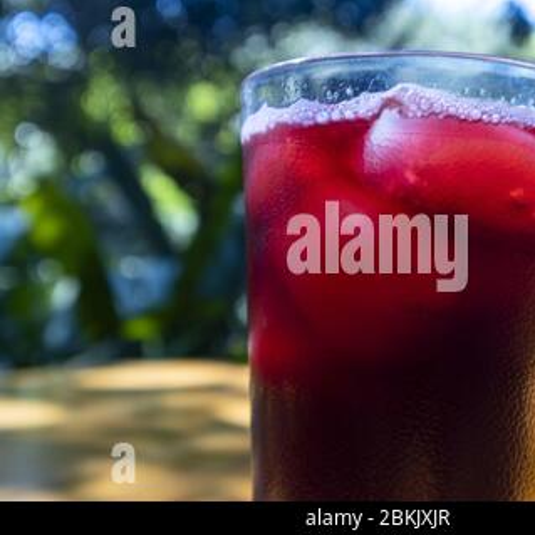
The drinking glass lies at roughly 335 mm from the camera.
The z-distance from the camera to the glass rim is 335 mm.
